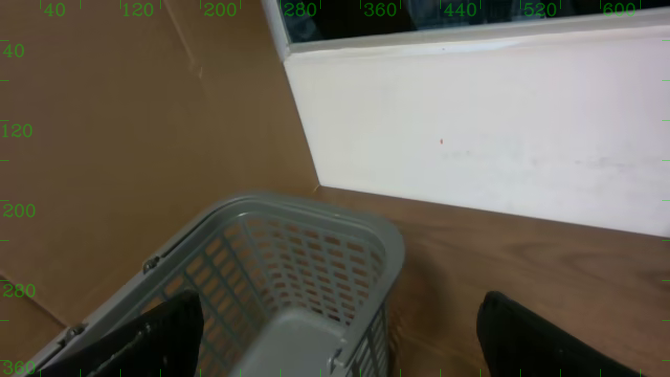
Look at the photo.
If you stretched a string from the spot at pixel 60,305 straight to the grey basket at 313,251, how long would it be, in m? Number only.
0.350

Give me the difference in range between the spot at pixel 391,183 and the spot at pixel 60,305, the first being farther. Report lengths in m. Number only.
0.378

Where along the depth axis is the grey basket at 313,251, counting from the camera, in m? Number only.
0.479

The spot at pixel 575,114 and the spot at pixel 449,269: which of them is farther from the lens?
spot at pixel 449,269

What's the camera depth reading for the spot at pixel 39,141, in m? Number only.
0.412

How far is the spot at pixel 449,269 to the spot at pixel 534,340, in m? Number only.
0.622

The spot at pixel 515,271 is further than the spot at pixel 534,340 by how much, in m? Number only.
0.548

